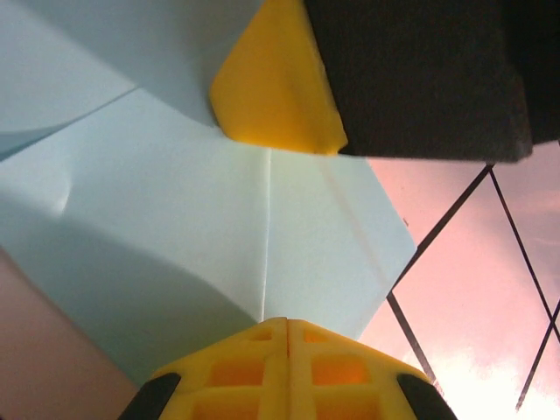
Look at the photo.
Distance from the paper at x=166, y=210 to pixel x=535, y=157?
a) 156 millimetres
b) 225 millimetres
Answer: b) 225 millimetres
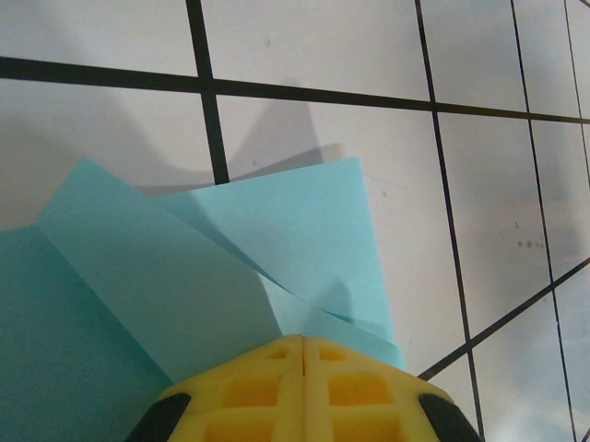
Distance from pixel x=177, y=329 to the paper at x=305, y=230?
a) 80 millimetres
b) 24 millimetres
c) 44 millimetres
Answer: c) 44 millimetres
